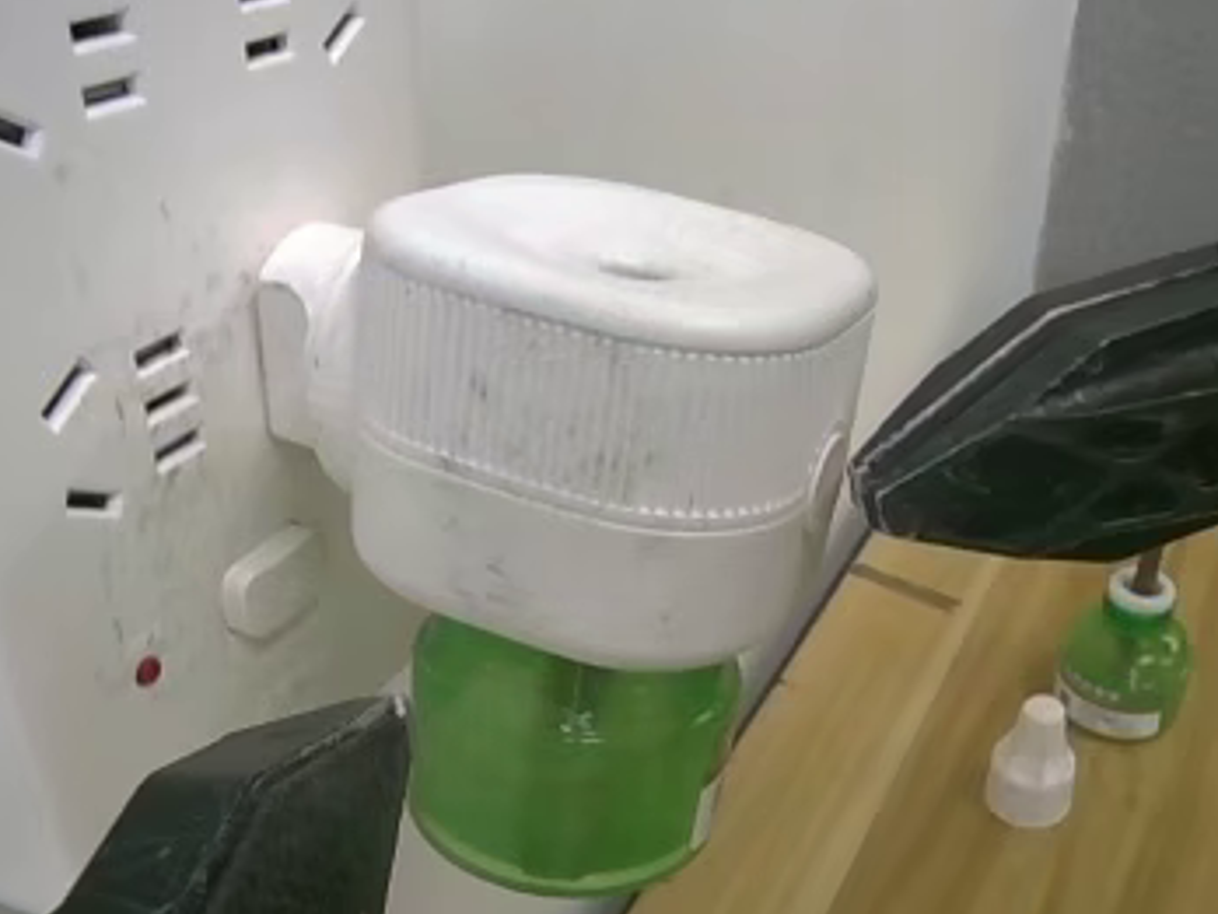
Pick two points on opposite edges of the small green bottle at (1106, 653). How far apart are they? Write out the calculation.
Real size ~ 4.2 cm
Opposite edges: (1062, 653), (1188, 653)
Size in the image = 1188 - 1062 = 126 px
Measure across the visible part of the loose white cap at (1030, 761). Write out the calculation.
Real size ~ 4.2 cm
Opposite edges: (1030, 698), (1030, 828)
Size in the image = 828 - 698 = 130 px
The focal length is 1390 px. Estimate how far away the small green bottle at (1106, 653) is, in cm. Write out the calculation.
Distance from the camera = focal length * real size / size in the image = 1390 * 4.2 / 126 = 46.3 cm
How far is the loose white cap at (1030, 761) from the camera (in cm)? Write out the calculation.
Distance from the camera = focal length * real size / size in the image = 1390 * 4.2 / 130 = 44.9 cm
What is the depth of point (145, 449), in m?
0.157
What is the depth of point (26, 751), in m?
0.155
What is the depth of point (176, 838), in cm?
7.3
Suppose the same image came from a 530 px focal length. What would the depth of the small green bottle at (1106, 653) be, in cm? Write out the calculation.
Distance from the camera = focal length * real size / size in the image = 530 * 4.2 / 126 = 17.7 cm
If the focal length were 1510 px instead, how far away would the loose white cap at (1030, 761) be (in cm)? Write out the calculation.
Distance from the camera = focal length * real size / size in the image = 1510 * 4.2 / 130 = 48.8 cm
